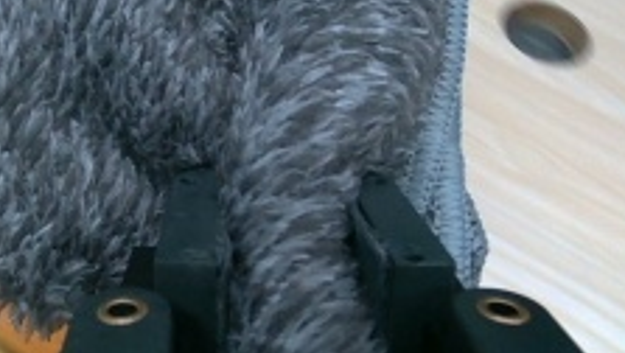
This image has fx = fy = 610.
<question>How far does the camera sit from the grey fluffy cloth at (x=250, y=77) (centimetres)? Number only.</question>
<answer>10.9</answer>
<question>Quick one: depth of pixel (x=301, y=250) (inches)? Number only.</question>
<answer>3.5</answer>
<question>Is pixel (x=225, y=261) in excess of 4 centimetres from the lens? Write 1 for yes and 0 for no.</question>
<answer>1</answer>
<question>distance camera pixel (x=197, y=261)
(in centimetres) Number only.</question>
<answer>7.5</answer>
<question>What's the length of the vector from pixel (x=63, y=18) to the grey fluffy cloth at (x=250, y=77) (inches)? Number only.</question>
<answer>1.5</answer>
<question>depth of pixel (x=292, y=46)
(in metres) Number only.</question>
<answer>0.107</answer>
